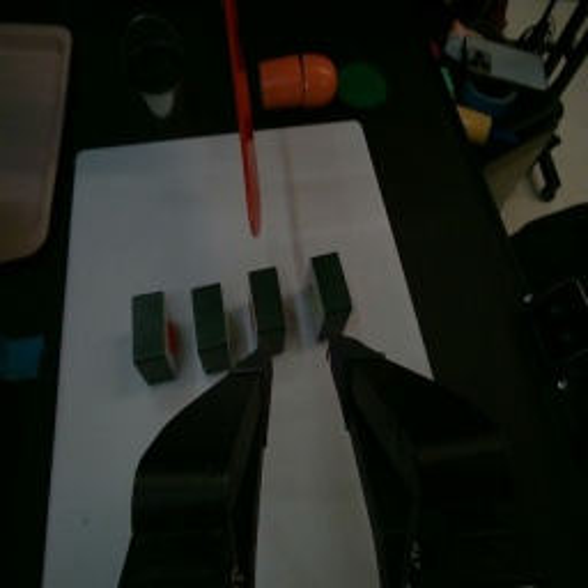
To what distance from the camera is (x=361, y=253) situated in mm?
296

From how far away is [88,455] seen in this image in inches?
9.04

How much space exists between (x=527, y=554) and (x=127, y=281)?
0.913 feet

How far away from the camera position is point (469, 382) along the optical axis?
10.39 inches

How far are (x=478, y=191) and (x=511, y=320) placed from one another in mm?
99

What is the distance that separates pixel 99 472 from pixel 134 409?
3.4 centimetres

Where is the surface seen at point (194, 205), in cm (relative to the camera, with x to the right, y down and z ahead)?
(-8.8, -5.8, 30.7)

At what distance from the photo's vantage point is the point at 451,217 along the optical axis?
31.8 centimetres

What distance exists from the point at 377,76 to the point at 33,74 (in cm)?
35.3

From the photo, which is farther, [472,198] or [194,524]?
[472,198]

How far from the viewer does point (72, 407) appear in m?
0.240

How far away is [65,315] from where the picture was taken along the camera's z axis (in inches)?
10.41

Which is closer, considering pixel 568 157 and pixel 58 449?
pixel 58 449

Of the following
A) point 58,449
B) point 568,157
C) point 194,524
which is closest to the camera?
point 194,524

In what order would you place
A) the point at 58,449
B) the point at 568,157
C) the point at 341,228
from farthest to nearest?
1. the point at 568,157
2. the point at 341,228
3. the point at 58,449

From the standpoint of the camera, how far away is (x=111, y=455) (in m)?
0.230

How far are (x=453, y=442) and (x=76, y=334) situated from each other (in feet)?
0.883

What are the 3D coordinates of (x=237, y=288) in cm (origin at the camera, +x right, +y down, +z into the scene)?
(-4.6, -0.4, 27.9)

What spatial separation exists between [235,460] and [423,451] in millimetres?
39

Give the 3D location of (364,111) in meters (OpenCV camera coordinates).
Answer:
(0.069, -0.140, 0.359)

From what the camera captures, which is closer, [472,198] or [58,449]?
[58,449]

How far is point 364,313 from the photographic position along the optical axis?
27.6cm

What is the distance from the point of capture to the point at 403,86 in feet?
1.243
